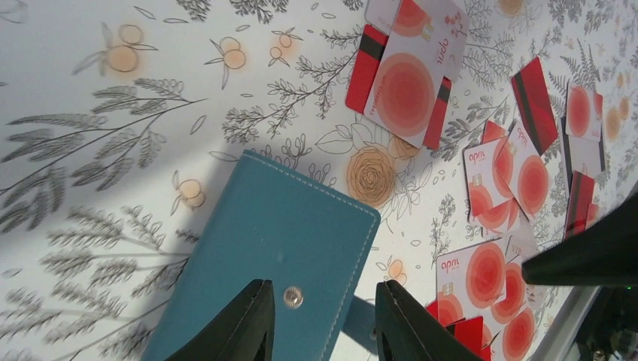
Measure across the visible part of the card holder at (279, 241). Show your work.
Physical size ≈ 7.6 cm
Opposite edges: (192, 253), (343, 325)
Size in the image = √((343 − 192)² + (325 − 253)²) = 167 px
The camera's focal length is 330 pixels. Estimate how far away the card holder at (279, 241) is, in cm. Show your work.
Distance from the camera = focal length × physical size ÷ size in the image = 330 × 7.6 ÷ 167 = 15.0 cm
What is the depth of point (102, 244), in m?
0.132
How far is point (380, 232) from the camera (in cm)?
20.9
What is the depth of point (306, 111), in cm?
17.9
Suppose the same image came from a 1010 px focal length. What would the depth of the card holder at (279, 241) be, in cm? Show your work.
Distance from the camera = focal length × physical size ÷ size in the image = 1010 × 7.6 ÷ 167 = 46.0 cm
